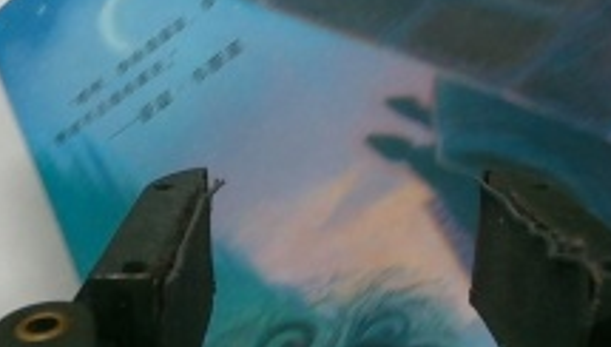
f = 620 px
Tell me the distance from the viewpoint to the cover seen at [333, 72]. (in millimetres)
Approximately 172 millimetres.
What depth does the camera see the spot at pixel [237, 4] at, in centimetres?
It's about 18.3 centimetres away.
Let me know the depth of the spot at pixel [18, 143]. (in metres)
Looks like 0.250 metres.
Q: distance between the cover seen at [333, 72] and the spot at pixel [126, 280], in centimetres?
It comes to 11.4 centimetres.
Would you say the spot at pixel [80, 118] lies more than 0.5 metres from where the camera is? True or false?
false
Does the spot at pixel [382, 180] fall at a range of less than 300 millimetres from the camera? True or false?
true
